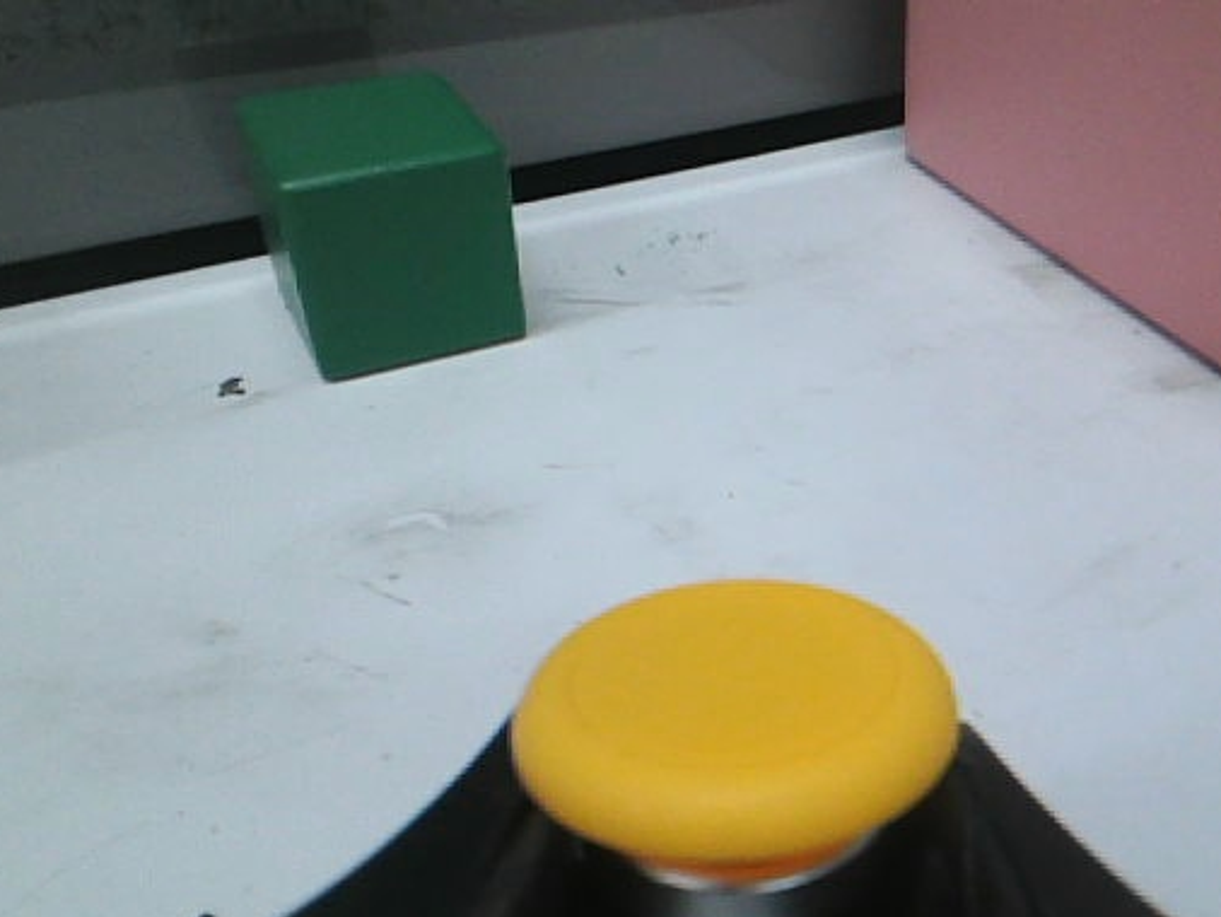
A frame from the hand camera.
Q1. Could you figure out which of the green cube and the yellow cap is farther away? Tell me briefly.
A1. The green cube.

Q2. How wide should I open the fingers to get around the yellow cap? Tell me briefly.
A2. I'd say 1.4 in.

